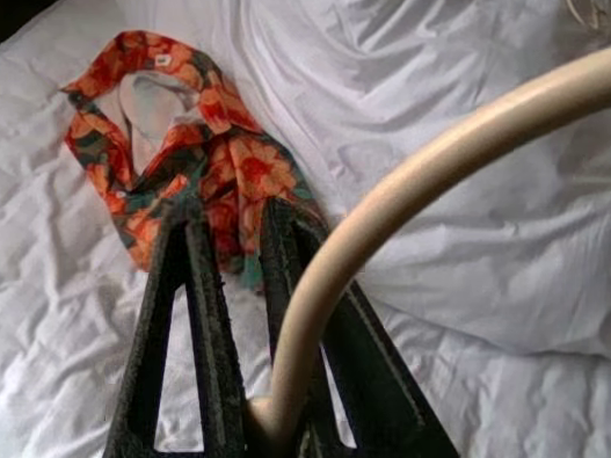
Which has the lower depth value, the point at 577,245 or the point at 157,33? Answer in a sentence.
Answer: Of the point at 577,245 and the point at 157,33, the camera is closer to the point at 577,245.
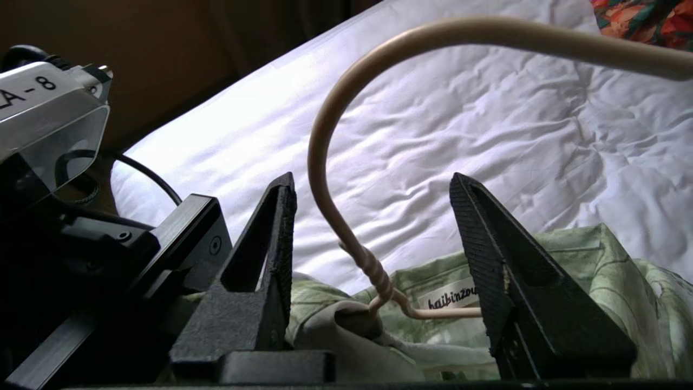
Which has the lower depth value, the point at 622,213 or the point at 430,64? Answer in a sentence.
Answer: Of the point at 622,213 and the point at 430,64, the camera is closer to the point at 622,213.
